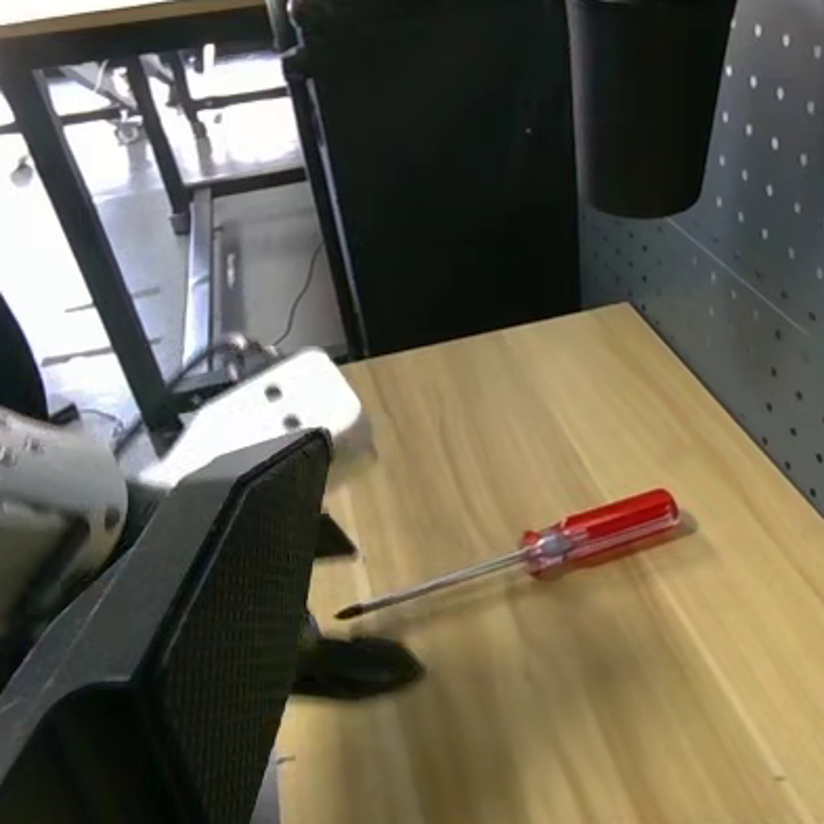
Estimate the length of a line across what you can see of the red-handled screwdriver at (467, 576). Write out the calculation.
Actual span ~ 17.7 cm
Endpoints: (341, 617), (677, 511)
Span in the image = sqrt((677 - 341)**2 + (617 - 511)**2) = 352 px
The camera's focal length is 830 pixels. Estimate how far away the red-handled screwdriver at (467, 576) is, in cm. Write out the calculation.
Distance from the camera = focal length * actual span / span in the image = 830 * 17.7 / 352 = 41.7 cm
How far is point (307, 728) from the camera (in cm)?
35.2
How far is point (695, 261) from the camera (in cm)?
53.3
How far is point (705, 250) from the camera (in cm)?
51.5
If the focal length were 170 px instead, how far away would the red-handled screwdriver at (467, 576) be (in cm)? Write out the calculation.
Distance from the camera = focal length * actual span / span in the image = 170 * 17.7 / 352 = 8.5 cm
